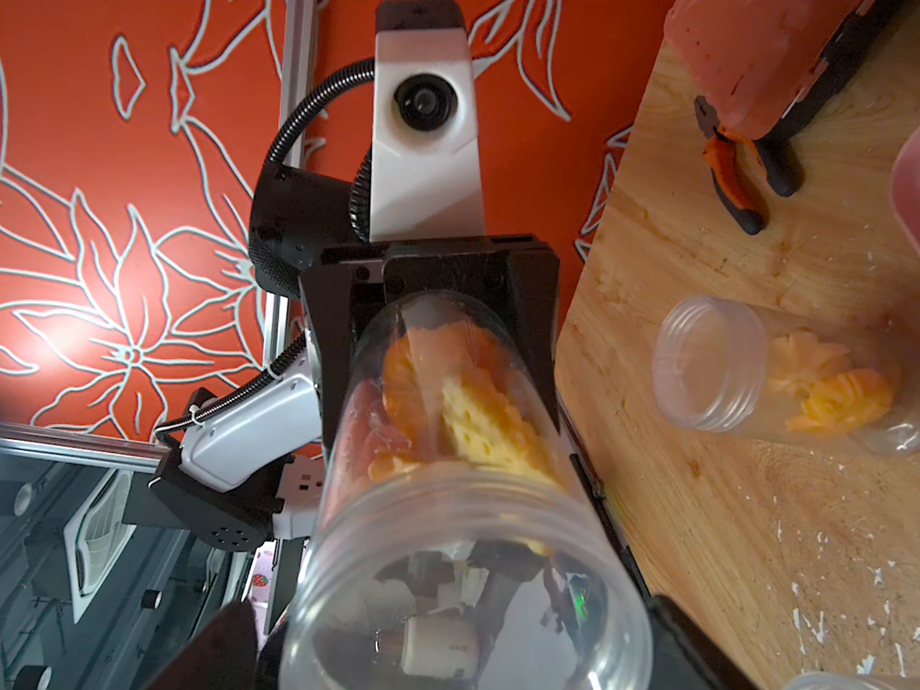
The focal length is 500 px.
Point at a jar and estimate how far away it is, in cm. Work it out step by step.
Location: (757, 373)
Opposite edges: (791, 443), (812, 319)
Apparent span = √((812 - 791)² + (443 - 319)²) = 126 px
Actual span ≈ 6.1 cm
Depth = focal length × actual span / apparent span = 500 × 6.1 / 126 = 24.2 cm
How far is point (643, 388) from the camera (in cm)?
50.8
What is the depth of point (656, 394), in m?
0.276
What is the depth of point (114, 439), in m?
0.821
